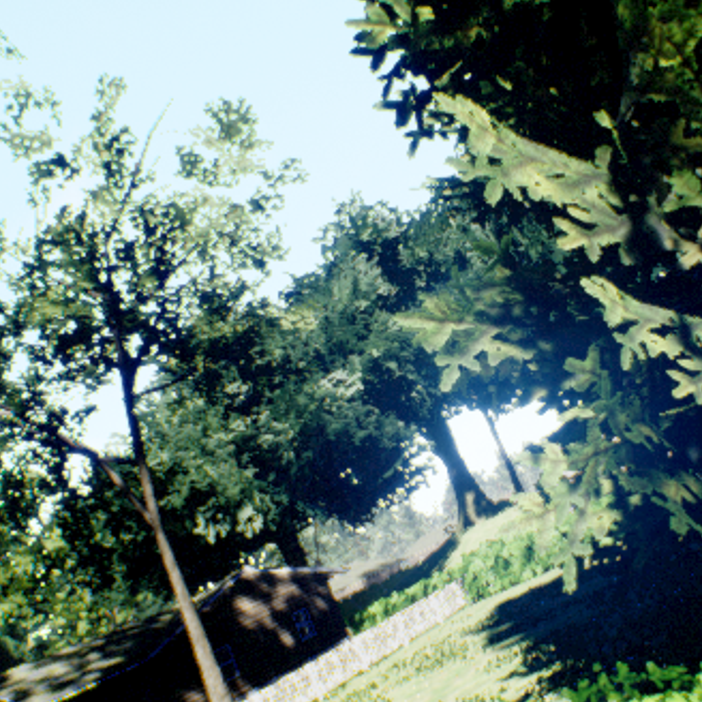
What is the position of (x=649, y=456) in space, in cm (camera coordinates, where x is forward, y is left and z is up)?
(627, -292, -105)

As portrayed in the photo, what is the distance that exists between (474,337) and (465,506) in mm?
54196

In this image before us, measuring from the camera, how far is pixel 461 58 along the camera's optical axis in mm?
9474

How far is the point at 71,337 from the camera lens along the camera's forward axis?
1078 inches

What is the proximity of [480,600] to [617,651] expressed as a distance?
2271 centimetres

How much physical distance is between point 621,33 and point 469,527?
57355 mm

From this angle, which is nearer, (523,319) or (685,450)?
(685,450)

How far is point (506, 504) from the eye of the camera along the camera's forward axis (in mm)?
60840

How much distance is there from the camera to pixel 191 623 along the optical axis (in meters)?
26.1

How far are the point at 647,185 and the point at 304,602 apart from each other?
36155mm

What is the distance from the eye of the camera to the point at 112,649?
3432 centimetres

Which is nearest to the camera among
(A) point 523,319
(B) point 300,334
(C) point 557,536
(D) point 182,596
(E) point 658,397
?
(E) point 658,397

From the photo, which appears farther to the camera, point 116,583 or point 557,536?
point 116,583

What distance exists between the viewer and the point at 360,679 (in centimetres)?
2598

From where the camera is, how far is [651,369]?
619 centimetres

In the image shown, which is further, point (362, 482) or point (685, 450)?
point (362, 482)

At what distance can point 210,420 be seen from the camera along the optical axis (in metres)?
48.4

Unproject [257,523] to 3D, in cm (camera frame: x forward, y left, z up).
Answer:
(4429, 543, -1084)

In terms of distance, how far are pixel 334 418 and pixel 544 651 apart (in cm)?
3002

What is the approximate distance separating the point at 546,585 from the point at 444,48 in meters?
21.0

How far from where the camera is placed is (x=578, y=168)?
688 cm

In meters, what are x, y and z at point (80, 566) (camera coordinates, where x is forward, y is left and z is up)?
(54.90, 19.40, -16.05)

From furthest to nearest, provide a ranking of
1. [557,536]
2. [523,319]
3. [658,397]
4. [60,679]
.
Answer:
[60,679], [557,536], [523,319], [658,397]
